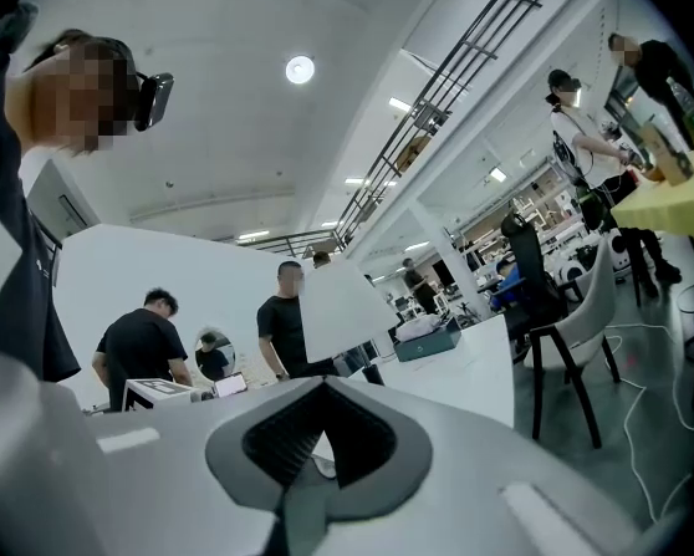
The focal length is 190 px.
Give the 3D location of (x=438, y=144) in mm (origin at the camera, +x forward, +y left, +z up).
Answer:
(2301, -1347, 1917)

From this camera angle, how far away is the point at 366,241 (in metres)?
4.21

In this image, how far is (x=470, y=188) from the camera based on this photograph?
350.6cm

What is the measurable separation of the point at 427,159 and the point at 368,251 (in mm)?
2286

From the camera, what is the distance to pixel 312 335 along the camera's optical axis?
33.8 centimetres

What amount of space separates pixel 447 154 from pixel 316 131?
10.943 feet

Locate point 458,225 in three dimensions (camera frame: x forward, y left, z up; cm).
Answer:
(267.4, -172.2, 80.8)

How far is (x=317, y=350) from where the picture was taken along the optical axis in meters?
0.32

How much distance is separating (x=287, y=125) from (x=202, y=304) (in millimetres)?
4322

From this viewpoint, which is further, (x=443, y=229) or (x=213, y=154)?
(x=213, y=154)

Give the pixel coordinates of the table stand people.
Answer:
[144,345]

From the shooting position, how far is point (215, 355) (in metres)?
1.63

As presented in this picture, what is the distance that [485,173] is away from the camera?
10.252 ft

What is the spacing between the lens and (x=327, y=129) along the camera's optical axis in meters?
3.87

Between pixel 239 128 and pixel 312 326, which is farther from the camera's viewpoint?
pixel 239 128

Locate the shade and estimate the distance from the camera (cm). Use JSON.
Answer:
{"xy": [338, 311], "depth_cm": 32.9}

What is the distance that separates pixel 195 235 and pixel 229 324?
18.835 feet

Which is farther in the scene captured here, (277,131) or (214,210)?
(214,210)

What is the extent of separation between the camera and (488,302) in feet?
8.40
